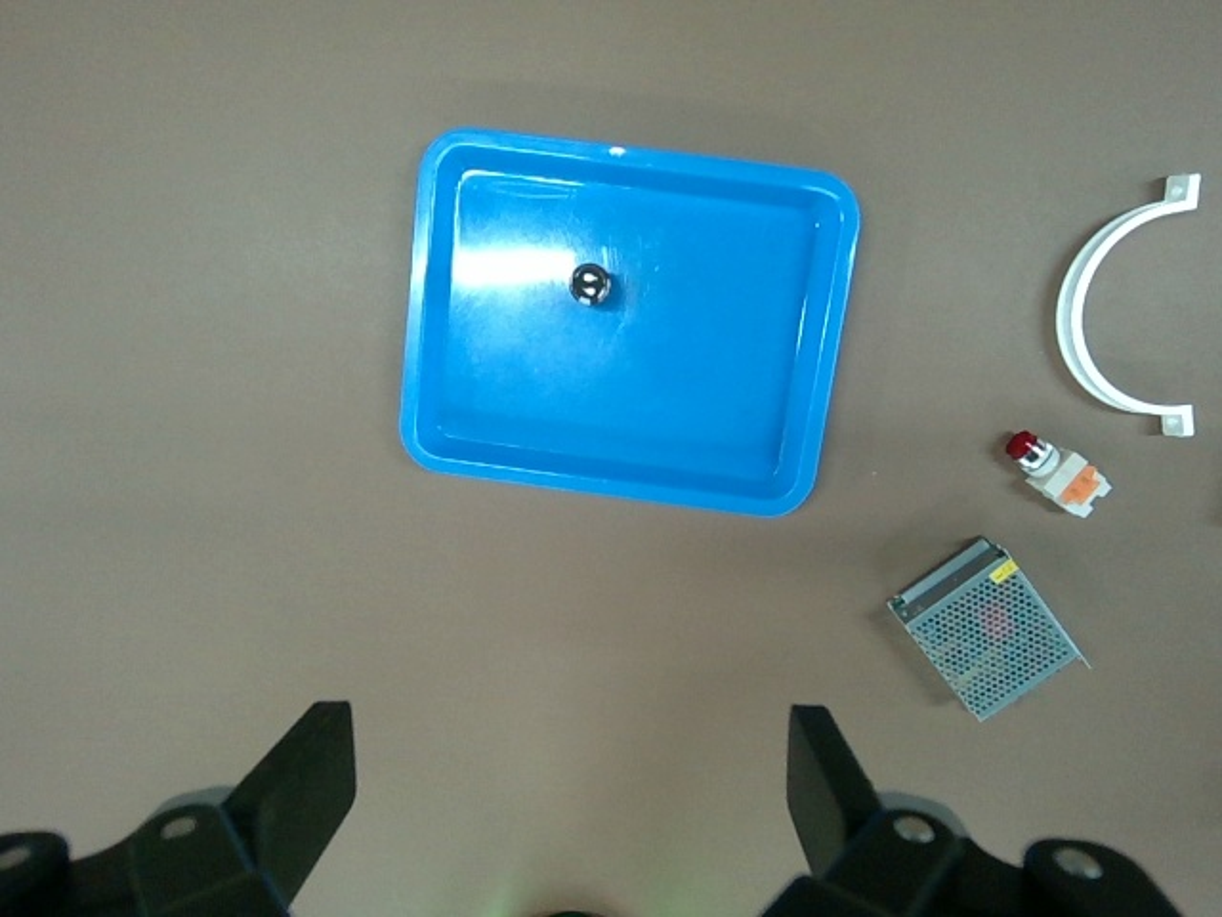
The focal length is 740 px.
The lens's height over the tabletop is 608 mm.
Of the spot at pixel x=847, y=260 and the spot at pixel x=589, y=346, the spot at pixel x=847, y=260 is higher.
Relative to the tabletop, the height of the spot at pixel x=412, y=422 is 25 mm.
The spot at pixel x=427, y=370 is 18 mm above the tabletop.
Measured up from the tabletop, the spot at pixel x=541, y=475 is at 27 mm.
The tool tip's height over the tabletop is 458 mm.
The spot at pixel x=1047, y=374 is 0 mm above the tabletop.
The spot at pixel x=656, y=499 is 26 mm above the tabletop.
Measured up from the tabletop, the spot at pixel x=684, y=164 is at 27 mm.
